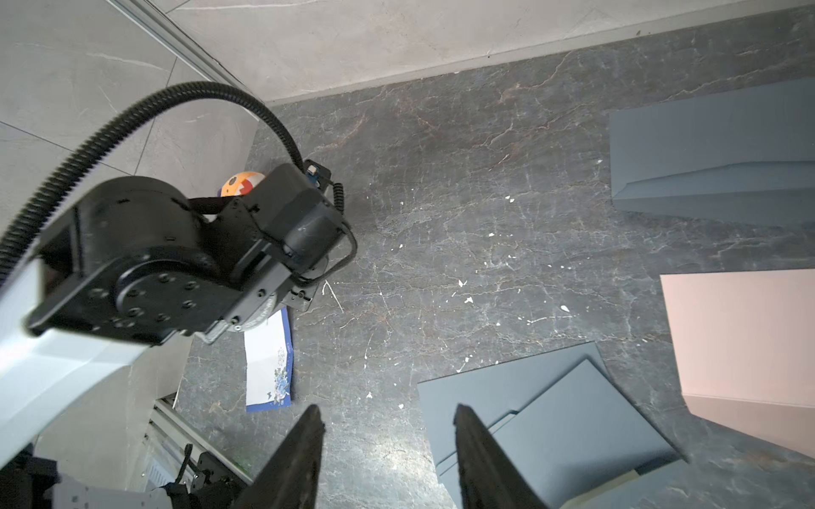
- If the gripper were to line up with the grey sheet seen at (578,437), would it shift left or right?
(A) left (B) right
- B
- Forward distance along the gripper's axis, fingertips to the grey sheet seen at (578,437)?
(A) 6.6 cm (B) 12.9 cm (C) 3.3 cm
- B
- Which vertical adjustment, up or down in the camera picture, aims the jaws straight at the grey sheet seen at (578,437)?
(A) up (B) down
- B
